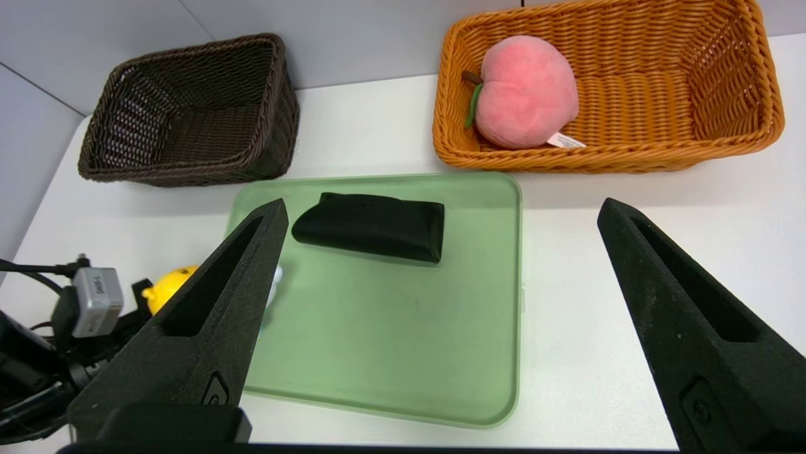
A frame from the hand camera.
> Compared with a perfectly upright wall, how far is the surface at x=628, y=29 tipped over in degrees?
17 degrees.
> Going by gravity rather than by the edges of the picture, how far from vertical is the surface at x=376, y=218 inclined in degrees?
81 degrees.
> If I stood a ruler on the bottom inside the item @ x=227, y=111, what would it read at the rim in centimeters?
10cm.
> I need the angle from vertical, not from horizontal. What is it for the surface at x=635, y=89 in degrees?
88 degrees.
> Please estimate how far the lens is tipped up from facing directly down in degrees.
29 degrees.
